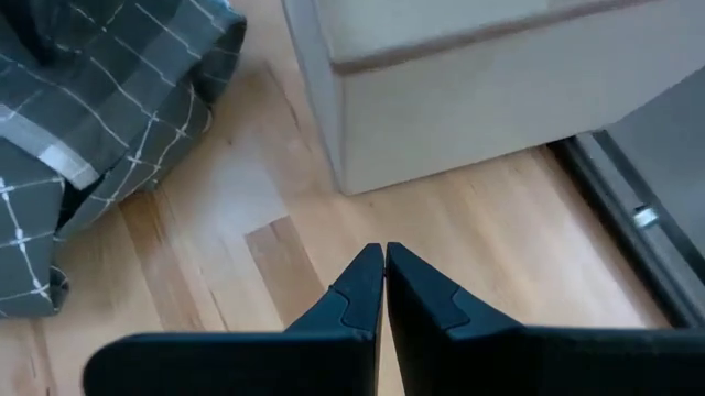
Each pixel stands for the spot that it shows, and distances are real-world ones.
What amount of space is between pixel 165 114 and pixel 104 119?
0.042 metres

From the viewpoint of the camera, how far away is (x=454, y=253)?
333 mm

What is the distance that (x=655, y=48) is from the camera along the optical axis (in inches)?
8.22

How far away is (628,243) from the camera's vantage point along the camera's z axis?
34.4cm

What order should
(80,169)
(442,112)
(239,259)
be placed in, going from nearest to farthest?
(442,112) → (80,169) → (239,259)

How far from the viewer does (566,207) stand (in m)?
0.359

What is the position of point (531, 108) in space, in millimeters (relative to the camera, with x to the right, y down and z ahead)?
(121, -62, 241)

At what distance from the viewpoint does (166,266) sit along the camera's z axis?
0.301 meters

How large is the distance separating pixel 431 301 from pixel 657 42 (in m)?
0.232

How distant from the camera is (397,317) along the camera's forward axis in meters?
0.088

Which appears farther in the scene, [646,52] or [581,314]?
[581,314]

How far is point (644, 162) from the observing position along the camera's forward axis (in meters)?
0.375

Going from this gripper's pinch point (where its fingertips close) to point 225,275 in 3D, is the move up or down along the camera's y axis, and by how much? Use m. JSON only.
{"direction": "down", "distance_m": 0.047}

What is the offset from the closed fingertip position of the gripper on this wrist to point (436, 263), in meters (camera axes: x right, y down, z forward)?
(0.067, 0.040, 0.219)

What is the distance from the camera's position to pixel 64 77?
0.264 meters

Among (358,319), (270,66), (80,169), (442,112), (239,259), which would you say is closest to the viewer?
(358,319)

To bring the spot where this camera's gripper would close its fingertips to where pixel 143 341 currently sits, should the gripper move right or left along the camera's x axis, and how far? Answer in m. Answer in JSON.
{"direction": "left", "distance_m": 0.030}

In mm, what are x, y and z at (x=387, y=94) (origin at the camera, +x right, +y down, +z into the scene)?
(16, -50, 168)

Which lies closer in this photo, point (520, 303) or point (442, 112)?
point (442, 112)

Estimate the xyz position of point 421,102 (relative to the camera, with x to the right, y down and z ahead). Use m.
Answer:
(0.036, -0.051, 0.186)

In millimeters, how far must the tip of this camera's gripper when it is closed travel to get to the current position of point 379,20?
98

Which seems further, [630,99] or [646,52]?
[630,99]

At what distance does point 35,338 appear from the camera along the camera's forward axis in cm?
27.5

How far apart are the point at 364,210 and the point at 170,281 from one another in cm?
17.8

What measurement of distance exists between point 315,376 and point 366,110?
6.14 inches

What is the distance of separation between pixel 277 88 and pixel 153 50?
115 millimetres

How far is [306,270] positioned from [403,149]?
14.0 centimetres
